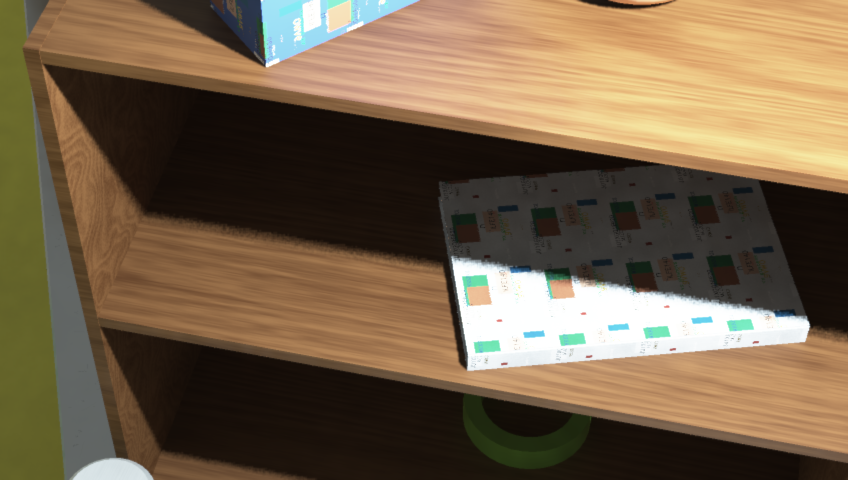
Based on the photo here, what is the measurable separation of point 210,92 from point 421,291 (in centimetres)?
25.0

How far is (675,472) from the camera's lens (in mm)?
1261

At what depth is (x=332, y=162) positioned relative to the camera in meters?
1.154

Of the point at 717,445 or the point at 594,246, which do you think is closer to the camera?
the point at 594,246

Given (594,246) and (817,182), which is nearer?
(817,182)

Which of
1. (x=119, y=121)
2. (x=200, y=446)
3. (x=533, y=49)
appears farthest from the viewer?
(x=200, y=446)

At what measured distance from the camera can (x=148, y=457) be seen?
1233mm

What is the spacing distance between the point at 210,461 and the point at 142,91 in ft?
1.101

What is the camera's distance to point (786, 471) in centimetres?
126.3

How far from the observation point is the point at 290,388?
1310 mm

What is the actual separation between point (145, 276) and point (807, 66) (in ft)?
1.518

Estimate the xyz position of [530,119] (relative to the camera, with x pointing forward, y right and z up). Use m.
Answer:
(0.850, 0.057, 0.064)

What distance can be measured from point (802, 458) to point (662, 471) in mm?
110

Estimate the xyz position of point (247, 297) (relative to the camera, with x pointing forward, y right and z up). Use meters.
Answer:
(1.069, -0.118, -0.039)

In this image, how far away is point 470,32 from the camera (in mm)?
896

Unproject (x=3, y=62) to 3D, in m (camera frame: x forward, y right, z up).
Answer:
(2.751, -0.725, 0.306)

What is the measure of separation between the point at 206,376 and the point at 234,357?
0.029 metres

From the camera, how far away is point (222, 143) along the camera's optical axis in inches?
45.88

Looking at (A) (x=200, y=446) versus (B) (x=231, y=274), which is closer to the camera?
(B) (x=231, y=274)

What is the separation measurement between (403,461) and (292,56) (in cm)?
47.6

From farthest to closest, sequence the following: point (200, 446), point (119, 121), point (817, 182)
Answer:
point (200, 446), point (119, 121), point (817, 182)

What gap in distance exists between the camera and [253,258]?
1.092 m

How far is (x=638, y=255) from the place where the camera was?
42.43 inches
